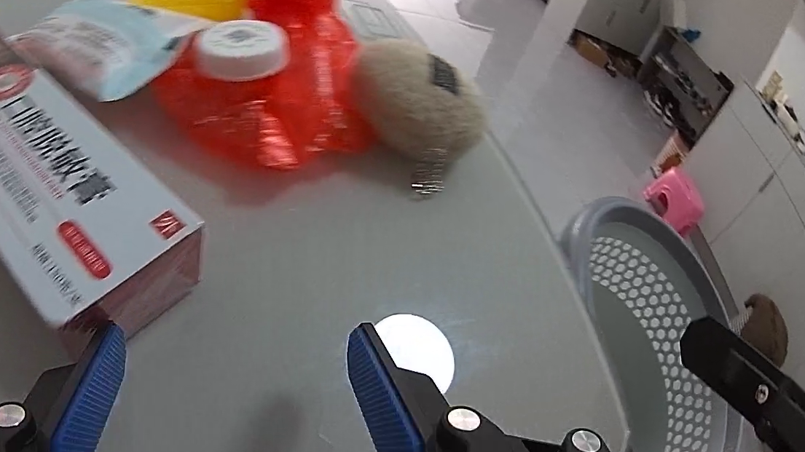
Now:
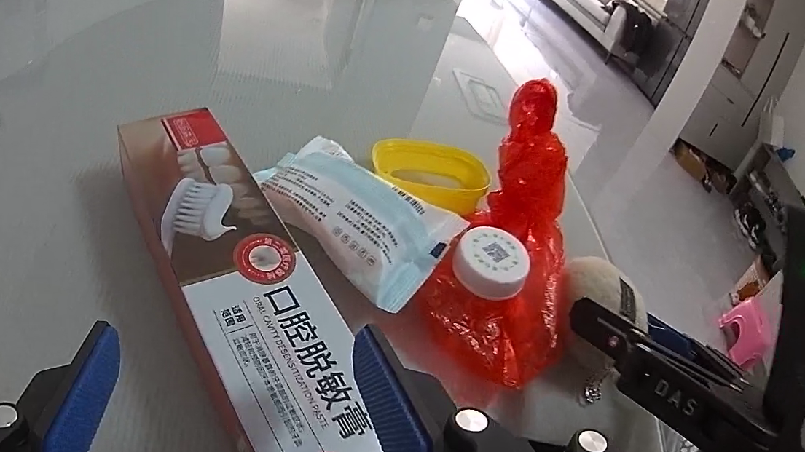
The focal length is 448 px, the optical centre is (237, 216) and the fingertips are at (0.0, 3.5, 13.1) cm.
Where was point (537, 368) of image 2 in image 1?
[322, 150]
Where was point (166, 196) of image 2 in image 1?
out of view
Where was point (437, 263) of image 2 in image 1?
[174, 58]
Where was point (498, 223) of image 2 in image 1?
[253, 18]
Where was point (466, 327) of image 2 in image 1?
[218, 115]
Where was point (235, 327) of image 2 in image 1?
out of view
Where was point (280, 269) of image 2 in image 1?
[18, 86]
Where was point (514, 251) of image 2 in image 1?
[264, 31]
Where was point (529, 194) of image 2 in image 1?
out of view
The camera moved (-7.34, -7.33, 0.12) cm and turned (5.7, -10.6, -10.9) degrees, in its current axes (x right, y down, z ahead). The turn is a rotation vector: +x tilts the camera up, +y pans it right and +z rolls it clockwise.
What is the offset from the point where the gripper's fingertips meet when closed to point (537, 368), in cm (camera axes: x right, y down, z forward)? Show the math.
In image 1: (322, 150)
Lens distortion: too large to triangulate
Depth by eye: about 16.9 cm
Right of the camera: about 14.3 cm
Down from the camera: about 7.2 cm
From the fingertips = (right, down, depth) - fingertips = (14.3, 7.2, 16.9) - (0.0, 3.5, 13.1) = (14.3, 3.7, 3.8) cm
Is that point where the fingertips would close? no
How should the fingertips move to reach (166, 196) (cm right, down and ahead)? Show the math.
In image 1: out of view, so can't triangulate
Depth by eye: about 19.4 cm
Right of the camera = (x - centre x) * depth / focal length = (166 - 237) * 19.4 / 448 = -3.1 cm
Down from the camera = (y - centre y) * depth / focal length = (196 - 216) * 19.4 / 448 = -0.9 cm
From the fingertips = (right, down, depth) - fingertips = (-3.1, -0.9, 19.4) - (0.0, 3.5, 13.1) = (-3.1, -4.4, 6.3) cm
Is that point where the fingertips would close? no
